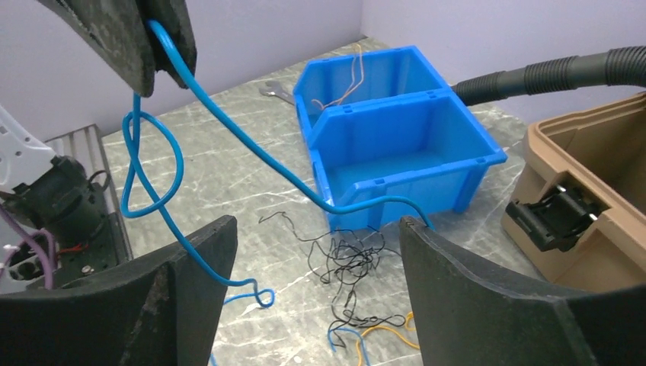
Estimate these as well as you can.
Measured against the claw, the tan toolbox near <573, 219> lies right.
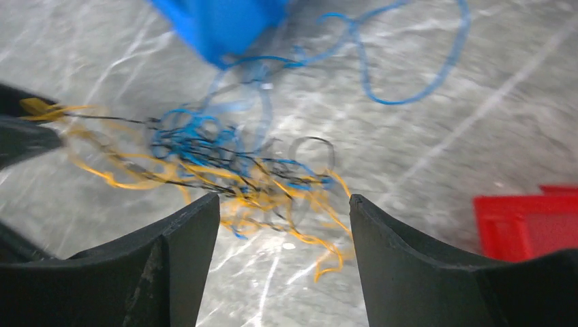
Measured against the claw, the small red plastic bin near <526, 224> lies right.
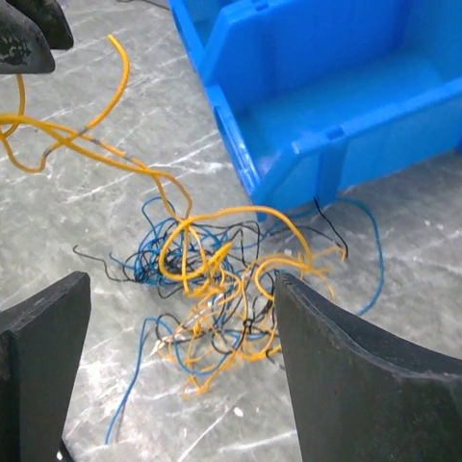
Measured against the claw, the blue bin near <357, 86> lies right.
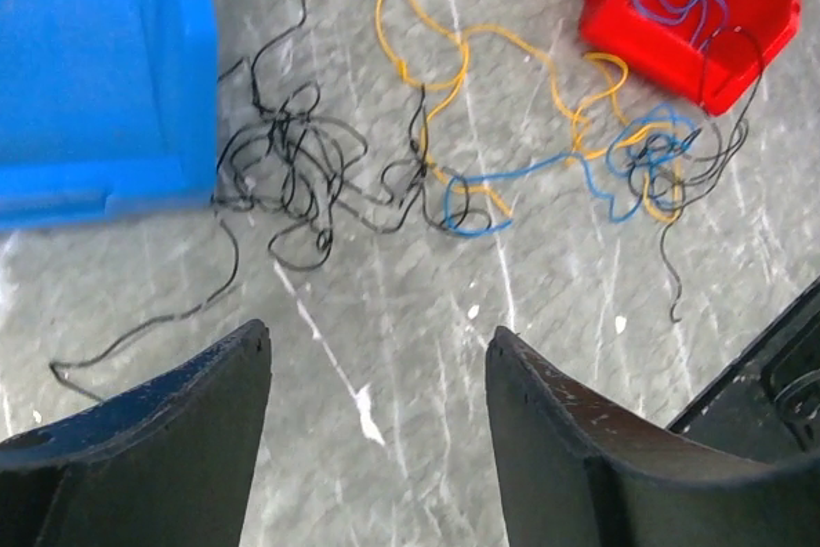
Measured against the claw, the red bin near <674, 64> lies right.
